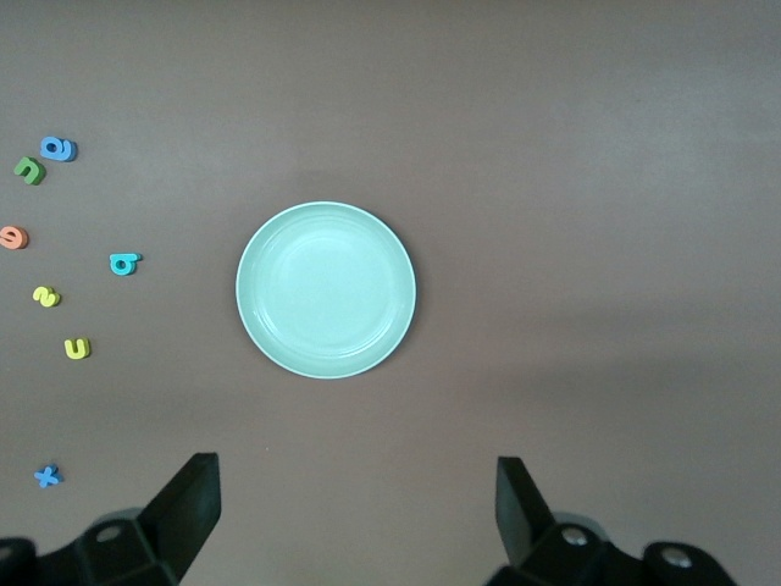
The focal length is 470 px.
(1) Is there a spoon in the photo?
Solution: No, there isn't.
(2) how wide would u say the green plate at x=326, y=289 is
[cm] Roughly is fine.
Solution: around 20 cm
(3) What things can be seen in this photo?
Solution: A plate, small colourful letter-like pieces, and black gripper fingers.
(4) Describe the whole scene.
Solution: A round, pale turquoise plate sits on a plain grey-brown surface. Several small, colourful pieces, most shaped like letters, are scattered along the left side. Two black gripper fingers reach in from the bottom of the view.
